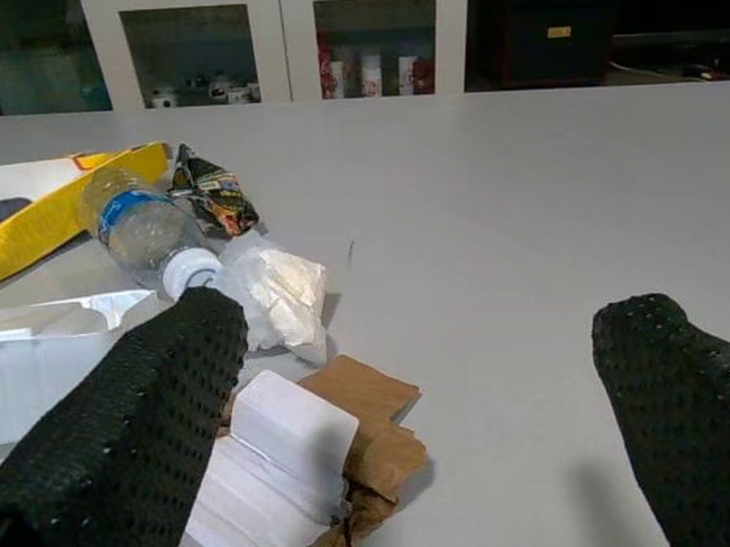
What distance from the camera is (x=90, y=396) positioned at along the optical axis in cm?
6.6

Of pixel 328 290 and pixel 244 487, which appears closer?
pixel 244 487

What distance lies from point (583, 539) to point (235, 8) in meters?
1.08

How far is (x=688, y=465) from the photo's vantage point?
0.07 m

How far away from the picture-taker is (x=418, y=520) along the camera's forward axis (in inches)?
6.74

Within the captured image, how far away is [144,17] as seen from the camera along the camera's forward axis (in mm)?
1014

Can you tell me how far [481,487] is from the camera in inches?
7.06

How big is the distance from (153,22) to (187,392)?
113.4 centimetres

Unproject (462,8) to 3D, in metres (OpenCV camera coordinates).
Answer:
(0.189, -0.515, 1.012)

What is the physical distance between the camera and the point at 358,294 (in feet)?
0.95

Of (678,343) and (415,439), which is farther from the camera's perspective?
(415,439)

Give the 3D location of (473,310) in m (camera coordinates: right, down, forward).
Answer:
(0.055, 0.019, 0.268)

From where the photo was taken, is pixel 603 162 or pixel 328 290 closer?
pixel 328 290

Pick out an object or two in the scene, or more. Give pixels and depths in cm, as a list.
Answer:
- plastic bottle [142, 229]: 29.4 cm

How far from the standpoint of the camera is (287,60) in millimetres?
1058

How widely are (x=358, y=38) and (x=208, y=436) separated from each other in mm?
1117

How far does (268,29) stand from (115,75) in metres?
0.32

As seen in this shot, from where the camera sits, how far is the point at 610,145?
0.48 meters
